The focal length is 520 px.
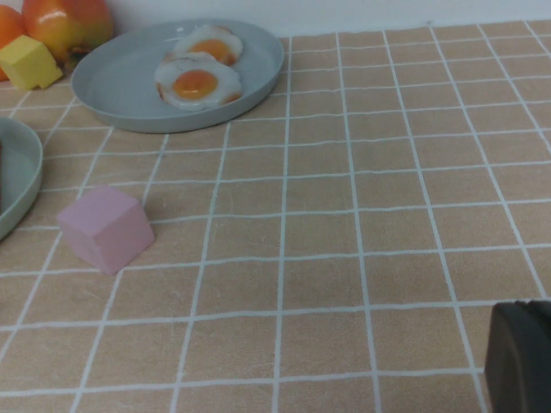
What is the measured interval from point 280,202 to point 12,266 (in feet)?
0.557

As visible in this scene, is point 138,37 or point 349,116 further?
point 138,37

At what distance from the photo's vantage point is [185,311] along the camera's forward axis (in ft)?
0.961

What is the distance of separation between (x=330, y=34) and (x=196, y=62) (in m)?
0.150

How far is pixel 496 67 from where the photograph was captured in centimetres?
46.0

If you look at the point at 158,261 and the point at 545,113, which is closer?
the point at 158,261

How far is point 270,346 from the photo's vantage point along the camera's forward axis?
0.269m

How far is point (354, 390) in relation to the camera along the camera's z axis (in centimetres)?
24.5

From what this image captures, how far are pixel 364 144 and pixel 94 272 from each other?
0.208 m

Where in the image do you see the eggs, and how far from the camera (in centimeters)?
(196, 82), 46.5 centimeters

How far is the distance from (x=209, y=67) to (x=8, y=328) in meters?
0.278

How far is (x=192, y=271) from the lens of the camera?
315mm

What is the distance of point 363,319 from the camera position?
0.899ft

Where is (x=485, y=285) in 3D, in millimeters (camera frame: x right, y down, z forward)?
(117, 44, 282)

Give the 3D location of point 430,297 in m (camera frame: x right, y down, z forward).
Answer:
(0.085, 0.050, 0.280)

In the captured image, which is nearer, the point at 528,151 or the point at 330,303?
the point at 330,303

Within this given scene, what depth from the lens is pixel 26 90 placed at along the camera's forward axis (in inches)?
20.15

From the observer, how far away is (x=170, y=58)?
19.59 inches
